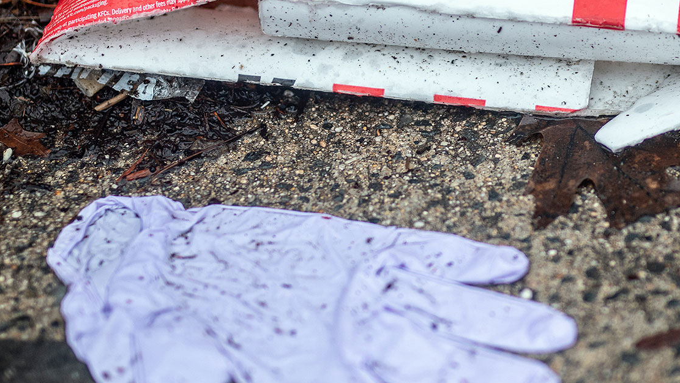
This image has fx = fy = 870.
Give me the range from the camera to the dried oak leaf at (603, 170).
340 mm
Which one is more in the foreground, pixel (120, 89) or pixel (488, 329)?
Pixel (488, 329)
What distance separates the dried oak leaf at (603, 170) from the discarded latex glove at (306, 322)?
128 mm
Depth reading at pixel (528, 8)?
330 mm
